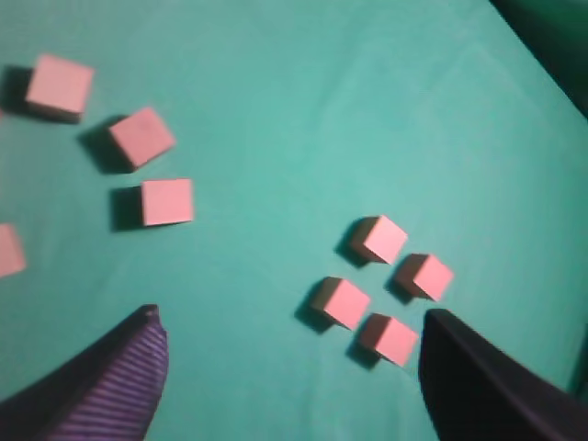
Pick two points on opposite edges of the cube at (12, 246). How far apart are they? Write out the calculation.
True size: about 3.1 cm
Edges: (12, 226), (12, 273)
Size in pixels = 273 - 226 = 47 px
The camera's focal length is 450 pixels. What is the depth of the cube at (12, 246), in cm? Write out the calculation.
Depth = focal length * true size / size in pixels = 450 * 3.1 / 47 = 29.7 cm
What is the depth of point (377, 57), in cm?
41.9
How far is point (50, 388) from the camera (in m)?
0.08
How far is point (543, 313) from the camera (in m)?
0.46
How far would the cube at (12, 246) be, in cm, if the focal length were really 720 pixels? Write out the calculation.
Depth = focal length * true size / size in pixels = 720 * 3.1 / 47 = 47.5 cm
